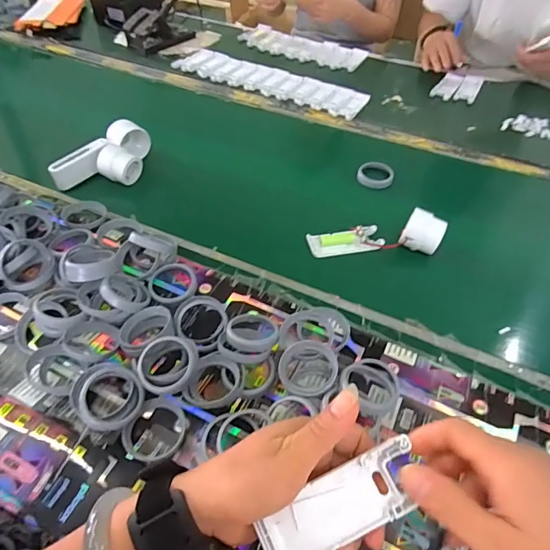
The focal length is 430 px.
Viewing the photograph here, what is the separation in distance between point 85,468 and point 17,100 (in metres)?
1.283

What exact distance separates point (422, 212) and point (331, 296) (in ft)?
0.586

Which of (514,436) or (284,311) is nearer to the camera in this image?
(514,436)

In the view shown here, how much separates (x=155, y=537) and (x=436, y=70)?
99.7 cm

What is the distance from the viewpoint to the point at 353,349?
1.612ft

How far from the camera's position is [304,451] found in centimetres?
25.5

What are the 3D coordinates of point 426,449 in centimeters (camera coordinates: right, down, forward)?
(9.6, 11.0, 27.3)

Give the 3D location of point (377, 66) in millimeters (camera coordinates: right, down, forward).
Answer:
(240, -486, 1011)

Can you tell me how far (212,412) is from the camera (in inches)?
17.03

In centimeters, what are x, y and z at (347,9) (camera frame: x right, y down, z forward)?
(18.7, -68.3, 111.4)

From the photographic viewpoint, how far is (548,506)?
213 millimetres

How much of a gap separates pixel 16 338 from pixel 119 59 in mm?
772

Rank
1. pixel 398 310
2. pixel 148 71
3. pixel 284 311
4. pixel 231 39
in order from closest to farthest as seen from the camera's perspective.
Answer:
pixel 284 311, pixel 148 71, pixel 231 39, pixel 398 310

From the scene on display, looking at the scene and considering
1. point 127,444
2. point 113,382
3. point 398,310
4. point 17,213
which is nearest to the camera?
point 127,444

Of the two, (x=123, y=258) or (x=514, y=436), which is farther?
(x=123, y=258)

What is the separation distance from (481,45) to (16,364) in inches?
47.18

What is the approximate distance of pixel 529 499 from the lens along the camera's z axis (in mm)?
216

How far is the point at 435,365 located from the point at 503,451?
0.816 ft

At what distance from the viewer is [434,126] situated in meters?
0.850

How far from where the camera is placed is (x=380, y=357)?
48.5cm

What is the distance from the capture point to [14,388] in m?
0.460

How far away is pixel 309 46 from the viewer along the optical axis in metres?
1.046

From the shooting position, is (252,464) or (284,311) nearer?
(252,464)
